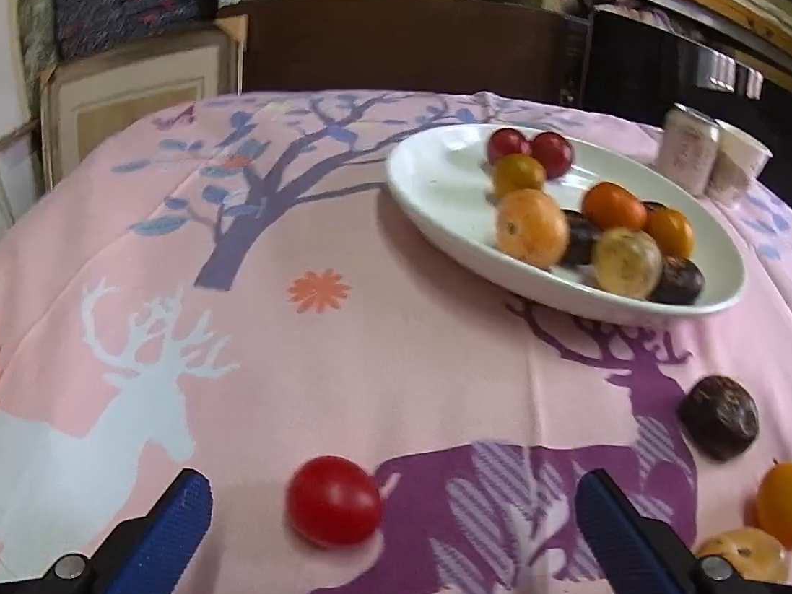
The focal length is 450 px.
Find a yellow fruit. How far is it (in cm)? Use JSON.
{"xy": [745, 554], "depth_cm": 10.5}
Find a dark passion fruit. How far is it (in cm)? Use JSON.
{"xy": [720, 417], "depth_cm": 15.7}
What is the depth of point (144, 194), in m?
0.305
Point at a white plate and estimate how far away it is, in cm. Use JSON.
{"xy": [449, 193], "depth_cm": 30.3}
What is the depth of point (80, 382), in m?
0.169
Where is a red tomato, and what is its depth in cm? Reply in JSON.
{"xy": [335, 511], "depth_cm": 12.5}
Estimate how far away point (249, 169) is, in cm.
33.9
